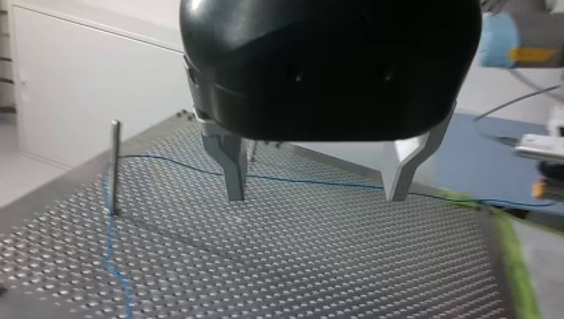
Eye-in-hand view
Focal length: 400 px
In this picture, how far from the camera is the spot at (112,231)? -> roughly 60.1 cm
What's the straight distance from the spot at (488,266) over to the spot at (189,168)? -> roughly 59.9 cm
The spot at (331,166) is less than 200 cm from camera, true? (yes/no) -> yes
